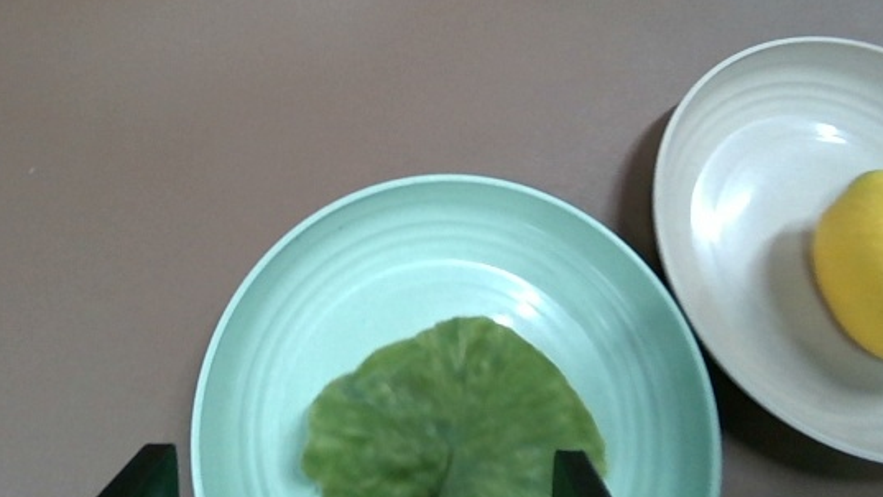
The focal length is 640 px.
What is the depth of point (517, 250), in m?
0.28
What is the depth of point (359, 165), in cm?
29.3
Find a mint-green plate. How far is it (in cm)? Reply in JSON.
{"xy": [406, 255], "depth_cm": 27.4}
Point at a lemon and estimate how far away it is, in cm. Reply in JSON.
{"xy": [870, 236], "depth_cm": 25.2}
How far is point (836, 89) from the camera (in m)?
0.32
